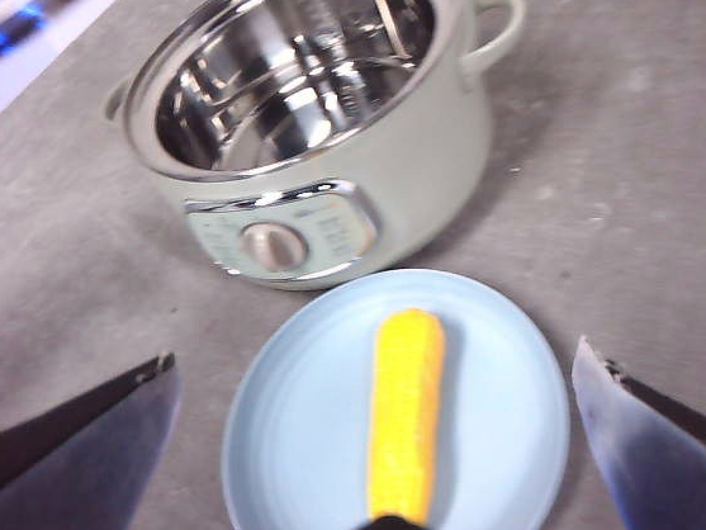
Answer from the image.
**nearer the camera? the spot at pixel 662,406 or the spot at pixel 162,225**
The spot at pixel 662,406.

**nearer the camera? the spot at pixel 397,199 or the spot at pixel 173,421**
The spot at pixel 173,421.

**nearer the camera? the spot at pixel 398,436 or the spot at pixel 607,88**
The spot at pixel 398,436.

